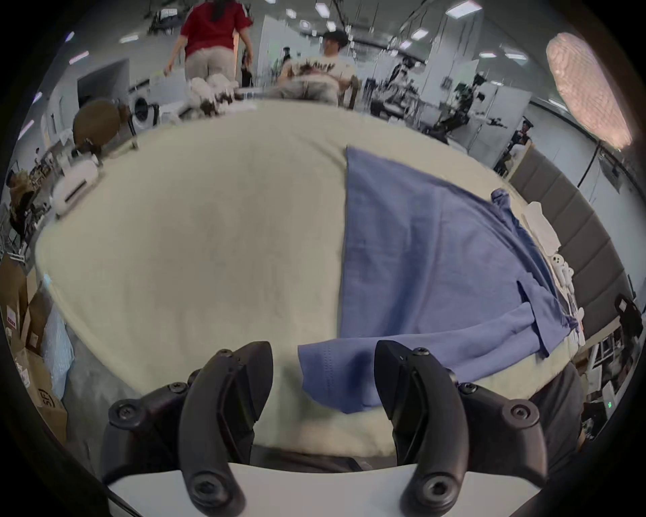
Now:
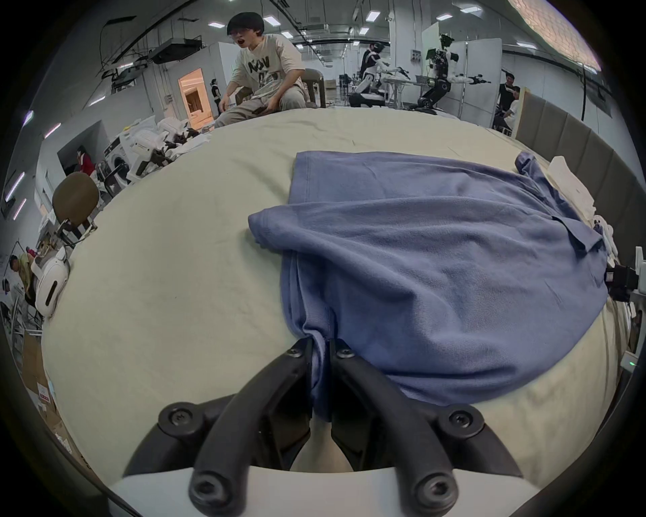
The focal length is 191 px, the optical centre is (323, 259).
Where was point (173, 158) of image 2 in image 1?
[220, 112]
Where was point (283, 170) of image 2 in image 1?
[340, 154]
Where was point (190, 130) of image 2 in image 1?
[235, 93]
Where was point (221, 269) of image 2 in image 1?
[315, 193]
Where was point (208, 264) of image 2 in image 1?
[304, 189]
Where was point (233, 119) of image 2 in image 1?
[271, 95]
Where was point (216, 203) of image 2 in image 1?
[296, 158]
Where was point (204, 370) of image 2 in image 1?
[312, 234]
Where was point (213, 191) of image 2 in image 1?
[288, 150]
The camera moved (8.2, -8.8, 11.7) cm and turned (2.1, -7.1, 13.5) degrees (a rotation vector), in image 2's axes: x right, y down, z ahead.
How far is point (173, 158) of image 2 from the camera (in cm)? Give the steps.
Same point in image 1: (220, 112)
Lens distortion: too large to triangulate
Depth by eye ≈ 46.5 cm
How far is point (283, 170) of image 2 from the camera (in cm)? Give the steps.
Same point in image 1: (340, 154)
Lens distortion: too large to triangulate
Depth by eye ≈ 23.8 cm
